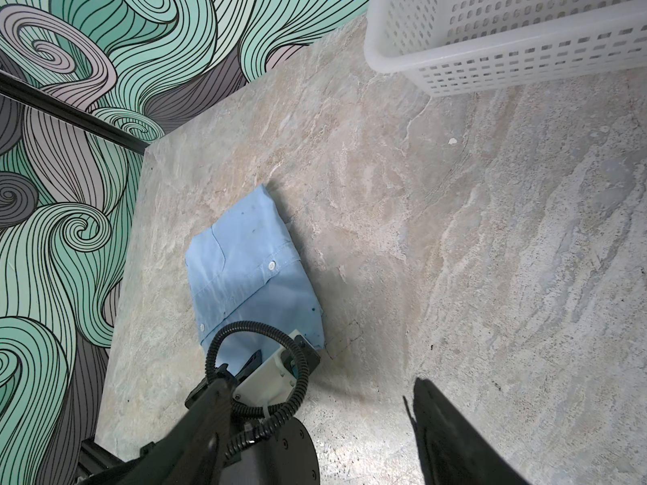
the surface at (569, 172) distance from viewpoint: 0.25 m
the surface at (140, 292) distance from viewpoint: 0.64 m
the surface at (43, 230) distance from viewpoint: 0.63 m
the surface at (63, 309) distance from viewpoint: 0.65 m
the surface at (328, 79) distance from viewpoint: 0.44 m
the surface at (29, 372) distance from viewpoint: 0.59 m
